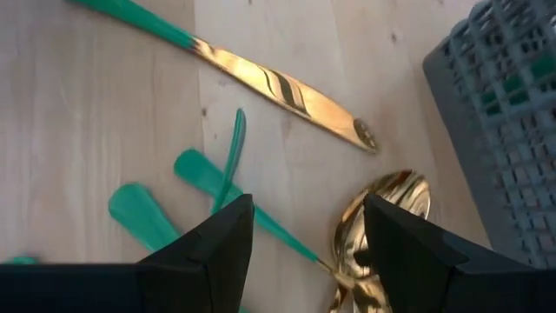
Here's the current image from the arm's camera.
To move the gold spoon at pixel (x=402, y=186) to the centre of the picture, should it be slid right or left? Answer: left
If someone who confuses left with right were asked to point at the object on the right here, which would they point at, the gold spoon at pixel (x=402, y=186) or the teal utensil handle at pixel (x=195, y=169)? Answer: the teal utensil handle
